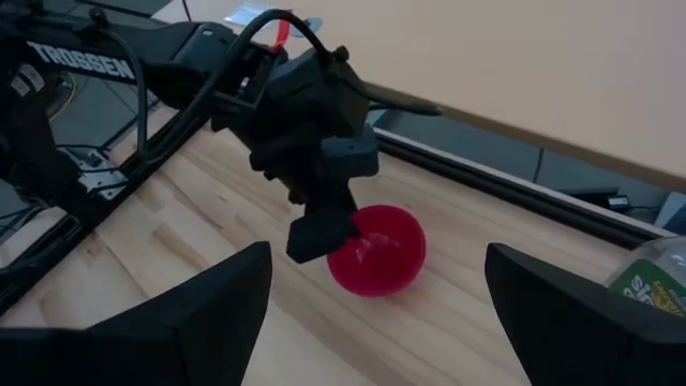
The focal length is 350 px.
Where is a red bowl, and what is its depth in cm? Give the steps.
Pixel: (375, 264)
Edges: (355, 293), (405, 211)
Apparent size = √((405 - 355)² + (293 - 211)²) = 96 px
True size ≈ 11.6 cm
Depth = focal length · true size / apparent size = 350 · 11.6 / 96 = 42.3 cm
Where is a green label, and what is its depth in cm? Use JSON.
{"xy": [644, 283], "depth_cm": 26.6}
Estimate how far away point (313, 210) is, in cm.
35.1
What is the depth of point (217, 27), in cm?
29.0
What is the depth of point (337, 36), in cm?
71.3
